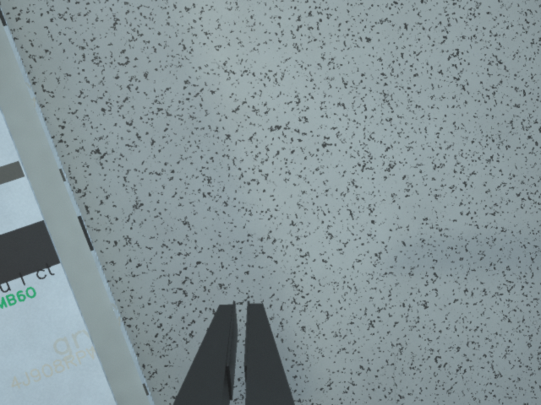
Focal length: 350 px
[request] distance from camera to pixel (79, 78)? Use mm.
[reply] 153 millimetres from the camera.
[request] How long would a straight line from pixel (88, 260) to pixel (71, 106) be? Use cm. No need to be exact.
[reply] Just about 7 centimetres.
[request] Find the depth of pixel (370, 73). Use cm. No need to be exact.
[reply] I'd estimate 17 centimetres.
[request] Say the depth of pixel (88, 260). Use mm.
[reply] Around 148 millimetres.
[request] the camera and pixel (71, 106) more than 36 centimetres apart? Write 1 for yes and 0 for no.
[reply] 0
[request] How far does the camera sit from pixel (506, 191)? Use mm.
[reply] I'd estimate 180 millimetres.
